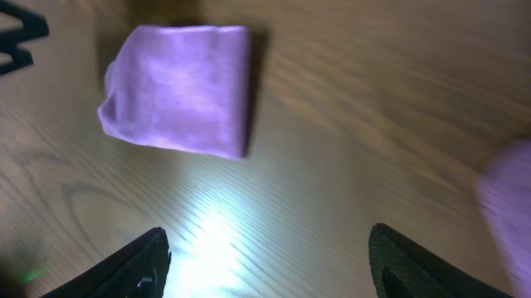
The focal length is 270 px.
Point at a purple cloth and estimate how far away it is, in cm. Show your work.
Position in the image: (174, 107)
Endpoints: (170, 148), (176, 28)
Size in pixels = √((176 − 170)² + (148 − 28)²) = 120 px
Real size ≈ 11.6 cm
Distance = focal length × real size / size in pixels = 270 × 11.6 / 120 = 26.1 cm
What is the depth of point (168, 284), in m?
0.295
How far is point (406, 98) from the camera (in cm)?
24.4
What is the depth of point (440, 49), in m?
0.239
